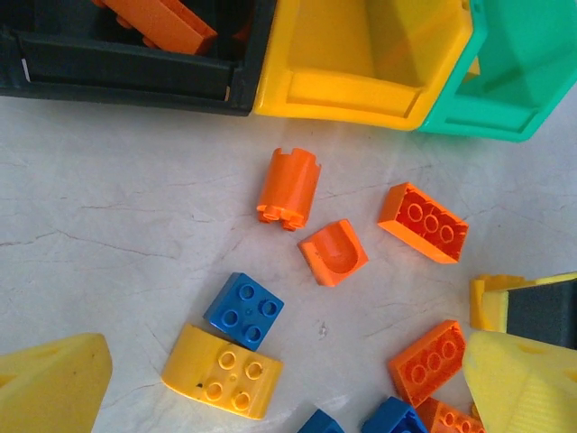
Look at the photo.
If the blue square brick at (321, 419) were pulled directly toward the yellow lego at (211, 370), would it move to the right or left in the image?
left

If a vertical line swept across the image from right to left, which would it hit last: the blue square brick at (321, 419) or the yellow lego at (211, 370)?
the yellow lego

